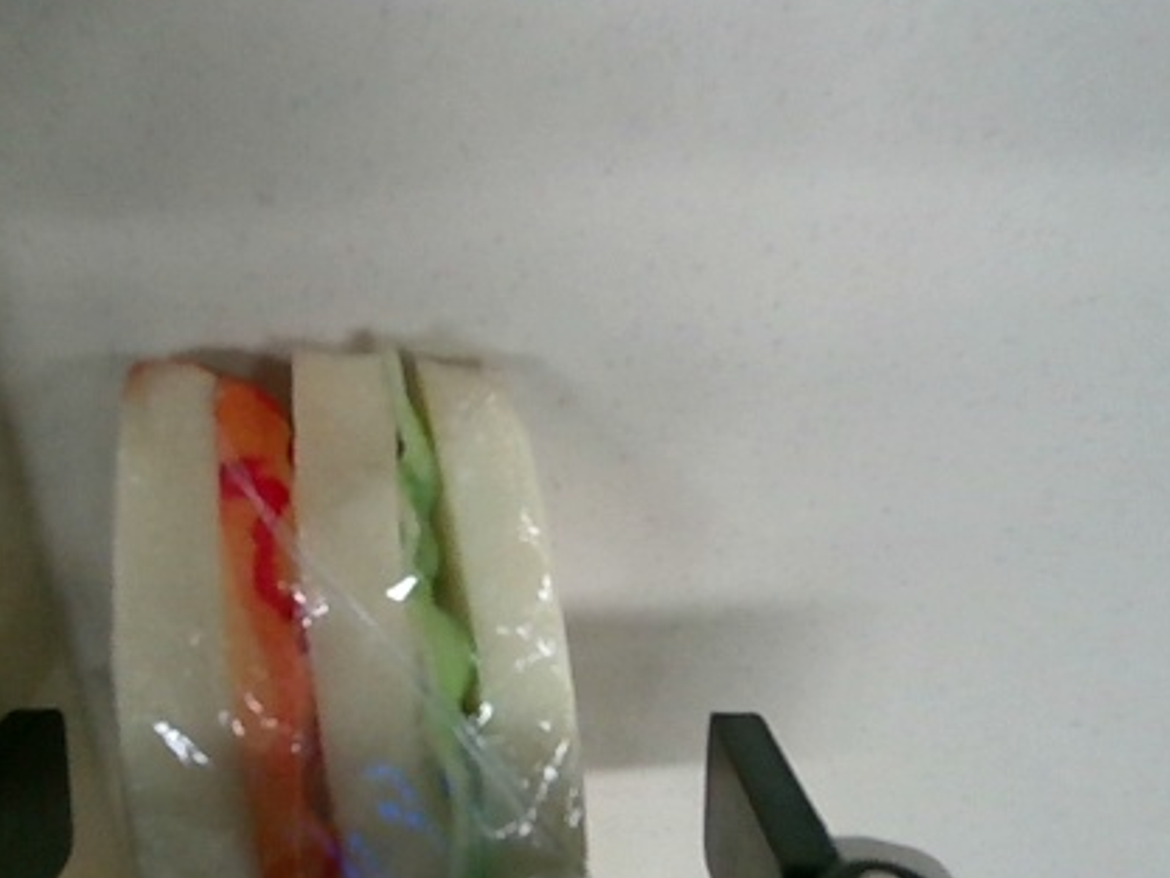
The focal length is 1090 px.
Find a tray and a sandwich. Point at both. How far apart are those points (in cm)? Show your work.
Tray: pixel (845, 85), depth ~ 13.0 cm
Sandwich: pixel (346, 699), depth ~ 11.6 cm
Offset across the image ~ 9.1 cm
Depth offset = 13.0 - 11.6 = 1.4 cm
Total distance = sqrt(offset across the image**2 + depth offset**2) = sqrt(9.1**2 + 1.4**2) = 9.2 cm
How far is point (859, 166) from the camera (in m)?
0.134
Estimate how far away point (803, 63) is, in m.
0.129
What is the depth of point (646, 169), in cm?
13.2
